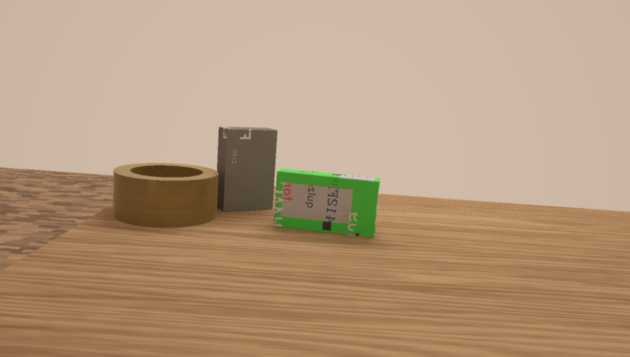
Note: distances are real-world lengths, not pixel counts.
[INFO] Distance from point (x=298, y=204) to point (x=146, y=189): 0.152 m
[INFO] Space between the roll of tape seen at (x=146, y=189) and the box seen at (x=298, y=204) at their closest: 0.066 m
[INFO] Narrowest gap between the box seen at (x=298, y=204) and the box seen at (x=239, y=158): 0.055 m
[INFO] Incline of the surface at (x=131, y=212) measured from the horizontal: 90°
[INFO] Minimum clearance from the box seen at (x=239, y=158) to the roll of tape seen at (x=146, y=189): 0.010 m
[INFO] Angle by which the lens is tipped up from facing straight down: 80°
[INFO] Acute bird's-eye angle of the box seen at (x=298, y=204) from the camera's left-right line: 10°
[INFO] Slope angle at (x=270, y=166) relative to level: 90°
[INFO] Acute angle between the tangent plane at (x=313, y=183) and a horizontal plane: 90°
